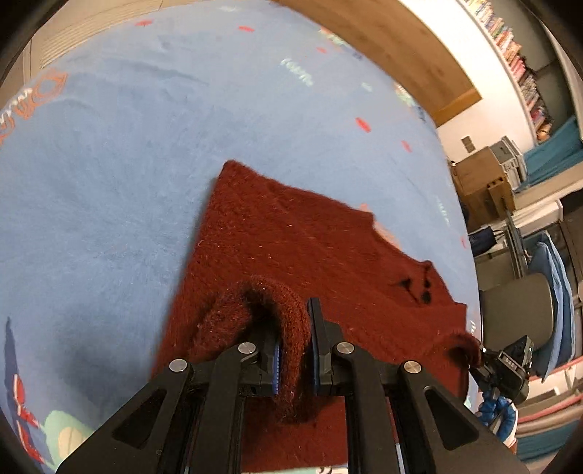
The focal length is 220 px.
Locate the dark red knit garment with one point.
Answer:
(310, 255)

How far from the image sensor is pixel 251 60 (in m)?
0.378

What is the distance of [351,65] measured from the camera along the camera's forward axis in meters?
0.740

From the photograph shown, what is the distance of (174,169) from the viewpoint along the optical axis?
222 millimetres

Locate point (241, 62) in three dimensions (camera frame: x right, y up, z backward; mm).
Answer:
(-113, 402, -359)

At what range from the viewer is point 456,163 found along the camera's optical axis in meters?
1.570

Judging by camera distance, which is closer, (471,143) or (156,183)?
(156,183)

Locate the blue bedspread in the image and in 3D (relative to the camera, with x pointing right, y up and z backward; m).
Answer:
[128,164], at (-0.186, 0.093, -0.191)

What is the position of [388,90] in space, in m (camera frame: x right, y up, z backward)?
(0.507, 0.821, -0.892)

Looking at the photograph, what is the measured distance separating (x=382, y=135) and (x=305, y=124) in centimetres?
31.9

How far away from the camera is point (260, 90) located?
13.94 inches

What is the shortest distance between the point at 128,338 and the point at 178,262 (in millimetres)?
89

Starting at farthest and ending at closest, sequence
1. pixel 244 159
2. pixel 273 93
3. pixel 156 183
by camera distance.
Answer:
pixel 273 93 > pixel 244 159 > pixel 156 183

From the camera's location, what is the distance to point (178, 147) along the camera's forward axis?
9.11 inches

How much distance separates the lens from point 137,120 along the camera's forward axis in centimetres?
20.9

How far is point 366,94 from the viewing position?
2.128ft

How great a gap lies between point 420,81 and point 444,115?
1.144 ft

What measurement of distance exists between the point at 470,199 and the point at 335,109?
168.2 centimetres

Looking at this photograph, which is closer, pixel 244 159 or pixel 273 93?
pixel 244 159
